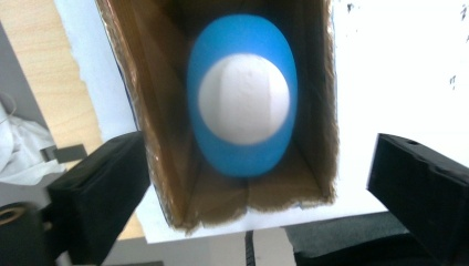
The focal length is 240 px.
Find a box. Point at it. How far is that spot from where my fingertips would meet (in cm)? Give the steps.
Where the fingertips would meet: pixel (255, 149), depth ≈ 11.4 cm
Box: pixel (154, 28), depth ≈ 15.7 cm
Ahead = object depth - fingertip depth = 15.7 - 11.4 = 4.3 cm
Right of the fingertips ≈ -6.2 cm
Down from the fingertips ≈ -7.6 cm
Straight-line distance = sqrt(ahead^2 + right^2 + down^2) = sqrt(4.3^2 + (-6.2)^2 + (-7.6)^2) = 10.7 cm
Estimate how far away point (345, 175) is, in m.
0.304
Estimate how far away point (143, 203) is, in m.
0.327
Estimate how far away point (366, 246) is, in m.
0.457
